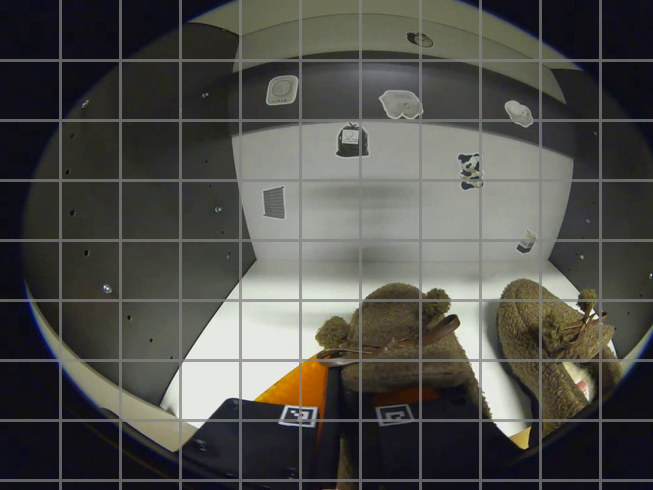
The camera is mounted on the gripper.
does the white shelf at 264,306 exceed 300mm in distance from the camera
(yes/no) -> No.
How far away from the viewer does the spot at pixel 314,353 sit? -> Around 162mm.
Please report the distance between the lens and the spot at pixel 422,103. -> Around 167mm.
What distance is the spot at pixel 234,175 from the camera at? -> Around 245mm.
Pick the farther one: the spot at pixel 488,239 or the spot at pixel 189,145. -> The spot at pixel 488,239.
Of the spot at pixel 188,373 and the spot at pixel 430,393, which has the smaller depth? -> The spot at pixel 430,393.
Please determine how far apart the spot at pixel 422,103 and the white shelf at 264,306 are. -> Around 301mm.
